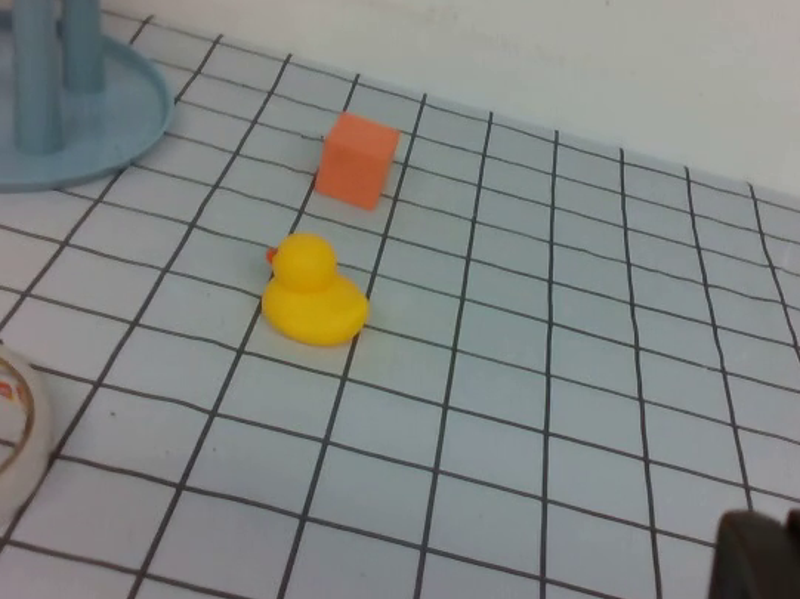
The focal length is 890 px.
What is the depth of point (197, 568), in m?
0.316
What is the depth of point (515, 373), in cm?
43.4
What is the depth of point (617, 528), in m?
0.379
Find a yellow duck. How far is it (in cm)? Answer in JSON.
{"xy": [311, 295], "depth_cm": 40.4}
